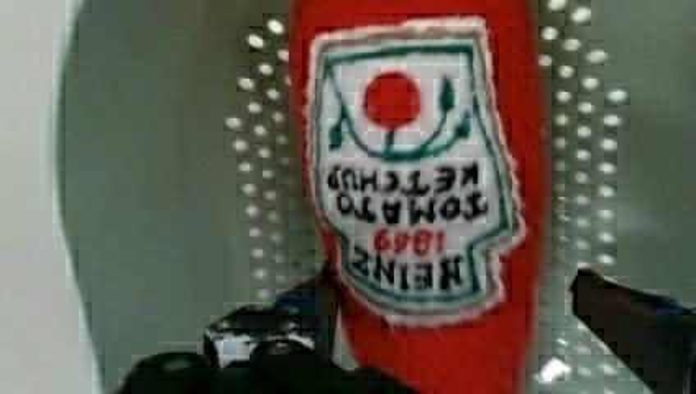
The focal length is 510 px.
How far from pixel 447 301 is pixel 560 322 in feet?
0.214

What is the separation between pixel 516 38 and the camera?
128 mm

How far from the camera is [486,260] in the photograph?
0.455 ft

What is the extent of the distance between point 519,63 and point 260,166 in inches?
3.71

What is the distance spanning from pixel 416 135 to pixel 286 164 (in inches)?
2.52

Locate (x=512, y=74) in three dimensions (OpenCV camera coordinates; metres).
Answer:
(0.040, -0.030, 0.129)

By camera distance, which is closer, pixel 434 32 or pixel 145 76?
pixel 434 32

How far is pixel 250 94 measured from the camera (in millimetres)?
174

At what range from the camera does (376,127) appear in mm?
131

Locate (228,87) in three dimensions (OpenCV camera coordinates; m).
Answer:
(-0.043, -0.035, 0.173)

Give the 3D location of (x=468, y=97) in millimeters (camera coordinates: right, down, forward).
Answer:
(28, -24, 127)

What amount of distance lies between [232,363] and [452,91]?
0.268 ft

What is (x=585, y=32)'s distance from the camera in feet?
0.526

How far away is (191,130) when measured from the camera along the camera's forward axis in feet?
0.578

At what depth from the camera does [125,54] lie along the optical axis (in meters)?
0.169

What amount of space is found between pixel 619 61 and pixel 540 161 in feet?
0.171

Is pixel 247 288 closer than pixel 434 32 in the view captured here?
No

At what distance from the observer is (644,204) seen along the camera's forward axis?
17.1 centimetres

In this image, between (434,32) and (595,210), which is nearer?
(434,32)

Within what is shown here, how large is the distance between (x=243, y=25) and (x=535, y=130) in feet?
0.325

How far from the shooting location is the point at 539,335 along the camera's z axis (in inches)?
7.25
